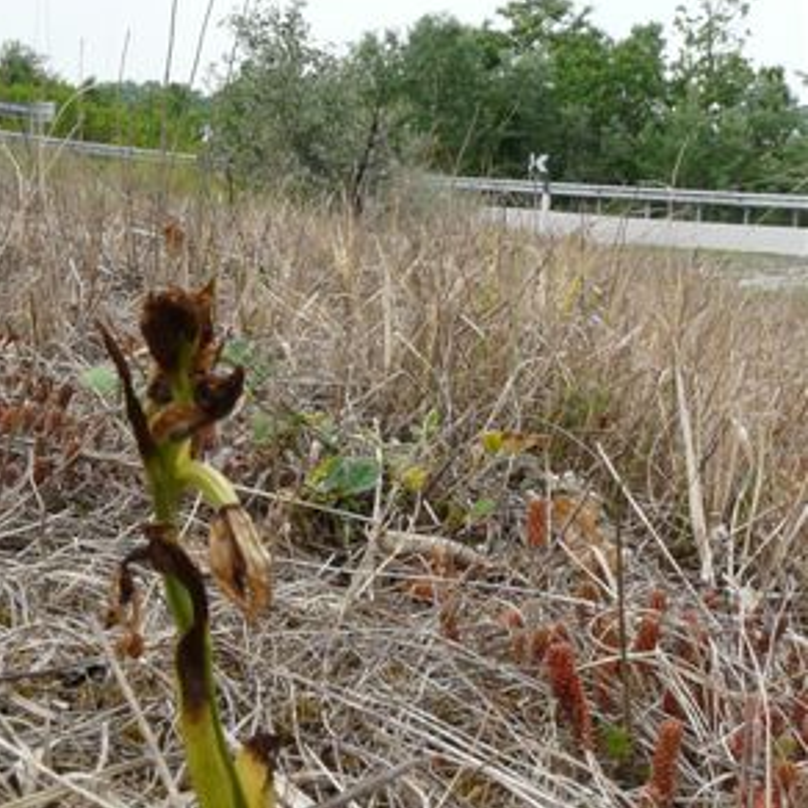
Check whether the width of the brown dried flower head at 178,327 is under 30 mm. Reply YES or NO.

YES

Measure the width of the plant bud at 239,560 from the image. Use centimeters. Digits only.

1.4

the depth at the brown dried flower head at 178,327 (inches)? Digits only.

17.0

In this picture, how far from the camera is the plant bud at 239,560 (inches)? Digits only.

17.1

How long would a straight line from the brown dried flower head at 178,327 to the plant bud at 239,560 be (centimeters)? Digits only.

5.6

